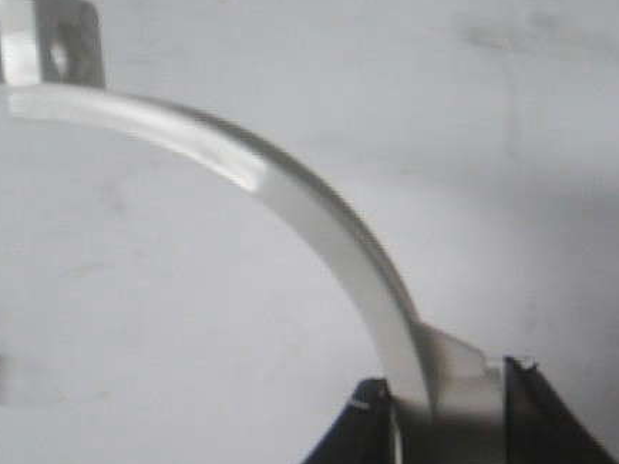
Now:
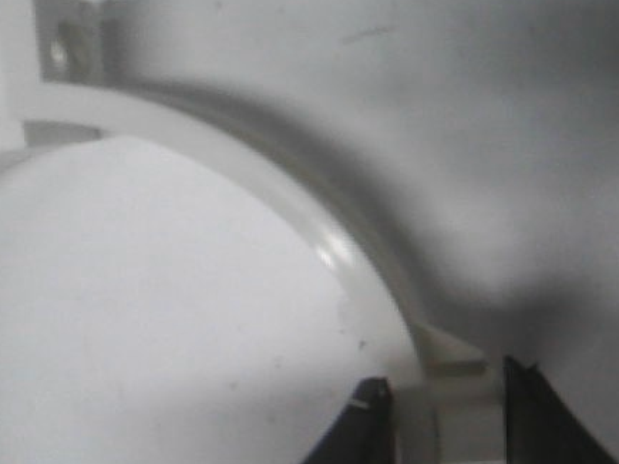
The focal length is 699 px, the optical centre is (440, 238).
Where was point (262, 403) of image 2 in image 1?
[58, 228]
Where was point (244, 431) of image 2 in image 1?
[46, 241]
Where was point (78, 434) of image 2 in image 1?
out of view
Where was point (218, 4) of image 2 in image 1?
hidden
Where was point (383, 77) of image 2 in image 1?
[152, 83]
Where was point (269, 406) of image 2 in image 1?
[61, 231]
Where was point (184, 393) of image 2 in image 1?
[21, 215]
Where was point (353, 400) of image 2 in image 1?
on the gripper
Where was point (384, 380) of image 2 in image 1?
on the gripper
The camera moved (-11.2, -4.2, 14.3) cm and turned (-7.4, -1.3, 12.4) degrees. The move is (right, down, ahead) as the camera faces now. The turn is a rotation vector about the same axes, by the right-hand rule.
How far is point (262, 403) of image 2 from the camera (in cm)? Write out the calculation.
Match in image 1: (58, 228)
Lens distortion: small
Corrected for the turn = (58, 228) rotated by (7.4, 1.3, -12.4) degrees = (74, 219)
Disparity in x = 74 - 262 = -188 px
Pixels from centre = 74 - 440 = -366 px
Depth = (focal length · move right - pixels from centre · move ahead) / disparity = (699 · (-11.2) - (-366) · 14.3) / (-188) = (-7828.8 - (-5233.8)) / (-188) = -2595 / (-188) = 13.8 cm
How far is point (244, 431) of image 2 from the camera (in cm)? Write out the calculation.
Match in image 1: (46, 241)
Lens distortion: small
Corrected for the turn = (46, 241) rotated by (7.4, 1.3, -12.4) degrees = (67, 234)
Disparity in y = 234 - 431 = -197 px
Pixels from centre = 234 - 238 = -4 px
Depth = (focal length · move down - pixels from centre · move ahead) / disparity = (699 · (-4.2) - (-4) · 14.3) / (-197) = (-2935.8 - (-57.2)) / (-197) = -2878.6 / (-197) = 14.6 cm
